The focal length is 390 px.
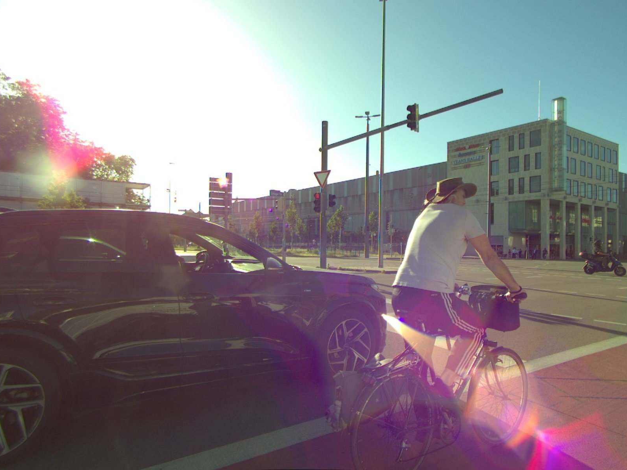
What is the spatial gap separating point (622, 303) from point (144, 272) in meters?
10.8

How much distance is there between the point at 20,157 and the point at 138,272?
181 feet

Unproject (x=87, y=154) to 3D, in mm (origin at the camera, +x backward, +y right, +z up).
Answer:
(-61684, -36566, 12539)

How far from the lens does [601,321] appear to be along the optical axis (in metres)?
7.19

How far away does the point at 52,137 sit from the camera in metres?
47.1

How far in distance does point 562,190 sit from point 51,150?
78808 millimetres

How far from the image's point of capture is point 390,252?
2376 millimetres

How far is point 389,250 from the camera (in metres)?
2.39

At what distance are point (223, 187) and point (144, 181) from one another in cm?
1932

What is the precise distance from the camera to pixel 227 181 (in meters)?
33.1

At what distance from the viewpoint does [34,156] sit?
51807 millimetres

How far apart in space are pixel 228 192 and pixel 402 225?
105 feet

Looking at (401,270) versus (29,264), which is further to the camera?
(29,264)

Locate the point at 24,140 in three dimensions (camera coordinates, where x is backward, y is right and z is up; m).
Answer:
(-52.10, -39.74, 12.53)

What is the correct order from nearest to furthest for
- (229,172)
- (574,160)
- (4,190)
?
(229,172)
(4,190)
(574,160)

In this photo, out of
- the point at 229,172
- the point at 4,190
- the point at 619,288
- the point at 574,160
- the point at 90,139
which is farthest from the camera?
the point at 574,160

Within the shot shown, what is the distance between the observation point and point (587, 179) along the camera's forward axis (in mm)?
69314

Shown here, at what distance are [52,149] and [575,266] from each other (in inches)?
2363

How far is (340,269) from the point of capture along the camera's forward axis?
4270mm

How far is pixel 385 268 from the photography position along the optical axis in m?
2.36

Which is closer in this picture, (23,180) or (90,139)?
(23,180)

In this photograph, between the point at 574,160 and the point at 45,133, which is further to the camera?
the point at 574,160

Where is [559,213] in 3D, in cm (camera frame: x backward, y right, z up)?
(-6369, 3980, 333)
